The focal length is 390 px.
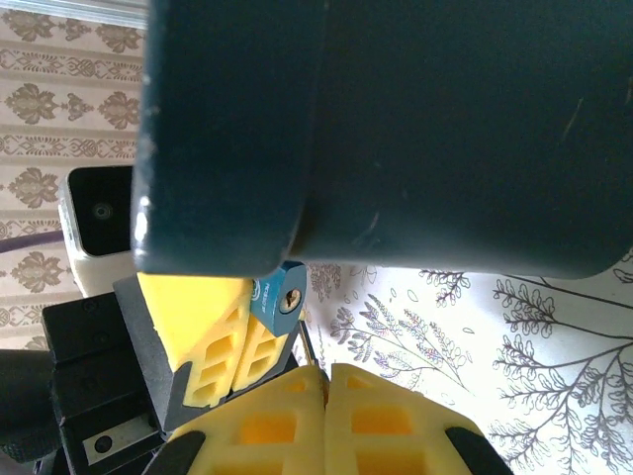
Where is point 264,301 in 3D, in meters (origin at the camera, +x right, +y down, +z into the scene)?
(-0.016, 0.019, 0.115)

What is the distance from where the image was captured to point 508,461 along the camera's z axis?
105 millimetres

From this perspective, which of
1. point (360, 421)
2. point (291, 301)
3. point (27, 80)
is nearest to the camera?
point (360, 421)

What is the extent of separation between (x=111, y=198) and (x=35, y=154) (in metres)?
0.618

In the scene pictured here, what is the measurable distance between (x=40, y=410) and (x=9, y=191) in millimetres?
600

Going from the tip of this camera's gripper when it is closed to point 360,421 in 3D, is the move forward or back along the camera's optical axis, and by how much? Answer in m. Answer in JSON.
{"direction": "back", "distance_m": 0.023}

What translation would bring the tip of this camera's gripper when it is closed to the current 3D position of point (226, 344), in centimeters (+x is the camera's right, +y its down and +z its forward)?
(-3.2, 0.0, 3.5)

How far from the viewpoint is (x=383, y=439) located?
60 millimetres

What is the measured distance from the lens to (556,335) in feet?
0.299

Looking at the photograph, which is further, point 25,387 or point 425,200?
point 25,387

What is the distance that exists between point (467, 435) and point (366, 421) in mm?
18

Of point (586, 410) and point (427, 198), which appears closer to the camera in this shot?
point (427, 198)

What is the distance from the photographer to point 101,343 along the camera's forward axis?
0.509ft

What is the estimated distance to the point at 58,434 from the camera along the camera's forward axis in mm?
192

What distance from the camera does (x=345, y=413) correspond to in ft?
0.222

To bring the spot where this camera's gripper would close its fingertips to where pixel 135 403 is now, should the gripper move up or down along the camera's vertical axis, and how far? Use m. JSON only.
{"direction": "down", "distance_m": 0.033}

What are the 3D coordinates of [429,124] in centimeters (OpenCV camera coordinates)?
(1.3, -1.3, 4.5)

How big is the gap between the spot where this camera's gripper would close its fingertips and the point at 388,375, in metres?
0.079

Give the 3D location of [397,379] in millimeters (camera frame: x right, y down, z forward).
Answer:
(32, 58, 157)

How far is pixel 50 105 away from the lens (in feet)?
2.153

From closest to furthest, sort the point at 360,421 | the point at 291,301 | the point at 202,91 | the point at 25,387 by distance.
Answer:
1. the point at 202,91
2. the point at 360,421
3. the point at 291,301
4. the point at 25,387

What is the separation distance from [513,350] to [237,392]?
10.6cm

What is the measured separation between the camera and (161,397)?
0.129 meters

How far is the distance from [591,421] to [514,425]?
0.075 feet

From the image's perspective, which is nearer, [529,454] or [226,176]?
[226,176]

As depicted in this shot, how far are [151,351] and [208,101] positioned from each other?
11.7 centimetres

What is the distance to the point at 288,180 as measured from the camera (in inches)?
1.48
